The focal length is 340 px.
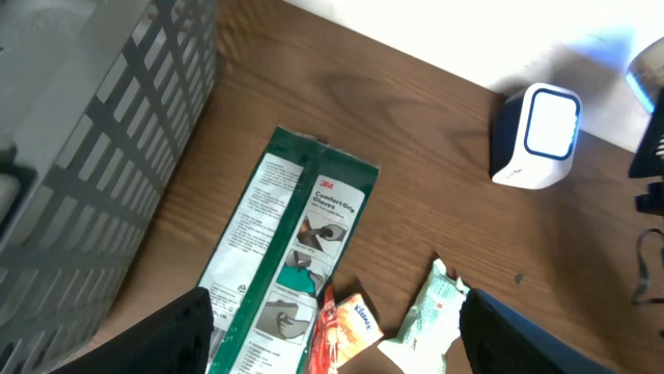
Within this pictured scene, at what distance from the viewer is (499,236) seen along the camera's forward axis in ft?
1.501

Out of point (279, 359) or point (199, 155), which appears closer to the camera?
point (279, 359)

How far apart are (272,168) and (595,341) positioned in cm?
48.3

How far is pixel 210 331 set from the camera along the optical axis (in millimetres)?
98

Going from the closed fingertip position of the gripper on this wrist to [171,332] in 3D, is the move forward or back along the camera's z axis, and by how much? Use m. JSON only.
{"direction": "back", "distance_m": 0.021}

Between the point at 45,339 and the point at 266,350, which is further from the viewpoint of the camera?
the point at 266,350

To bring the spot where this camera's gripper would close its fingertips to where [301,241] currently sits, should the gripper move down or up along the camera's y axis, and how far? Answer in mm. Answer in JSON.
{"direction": "down", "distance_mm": 26}

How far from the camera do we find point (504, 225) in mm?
463

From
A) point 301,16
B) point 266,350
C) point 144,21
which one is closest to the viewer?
point 144,21

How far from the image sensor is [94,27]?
0.135 metres

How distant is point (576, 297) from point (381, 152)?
335 millimetres

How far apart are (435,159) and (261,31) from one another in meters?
0.297

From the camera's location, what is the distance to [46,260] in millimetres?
161

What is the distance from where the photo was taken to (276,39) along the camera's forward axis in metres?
0.463

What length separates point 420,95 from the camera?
19.33 inches

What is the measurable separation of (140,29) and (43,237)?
0.112m

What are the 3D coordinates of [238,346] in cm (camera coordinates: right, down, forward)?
(-9.6, 15.8, 33.3)

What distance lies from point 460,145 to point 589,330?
0.303 metres

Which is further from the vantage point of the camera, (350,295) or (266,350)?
(350,295)

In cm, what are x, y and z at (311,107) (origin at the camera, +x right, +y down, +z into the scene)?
(-3.0, -10.5, 44.7)

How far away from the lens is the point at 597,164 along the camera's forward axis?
52.8 centimetres

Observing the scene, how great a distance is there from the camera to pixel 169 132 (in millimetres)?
281

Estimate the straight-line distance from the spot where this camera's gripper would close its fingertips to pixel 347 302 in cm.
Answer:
28.3

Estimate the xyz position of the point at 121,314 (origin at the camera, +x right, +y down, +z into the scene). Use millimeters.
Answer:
(-217, 129, 340)

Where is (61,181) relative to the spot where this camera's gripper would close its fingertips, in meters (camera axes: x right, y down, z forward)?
(-0.121, -0.036, 0.054)

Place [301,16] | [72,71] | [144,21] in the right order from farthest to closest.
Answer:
[301,16], [144,21], [72,71]

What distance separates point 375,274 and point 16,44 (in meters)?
0.468
